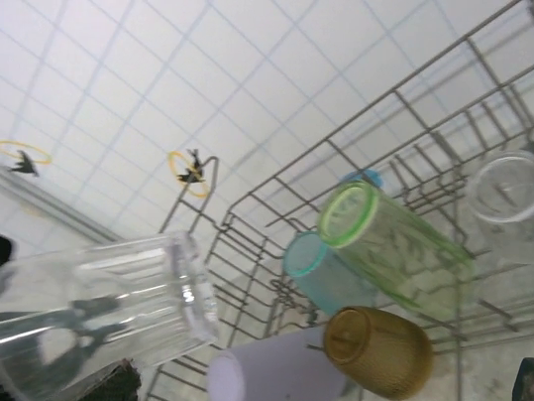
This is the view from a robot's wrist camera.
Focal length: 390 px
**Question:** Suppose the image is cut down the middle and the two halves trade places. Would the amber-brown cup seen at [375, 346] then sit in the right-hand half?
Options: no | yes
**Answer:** no

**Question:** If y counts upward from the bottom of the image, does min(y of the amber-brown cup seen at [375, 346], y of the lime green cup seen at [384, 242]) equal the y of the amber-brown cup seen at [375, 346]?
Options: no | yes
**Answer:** yes

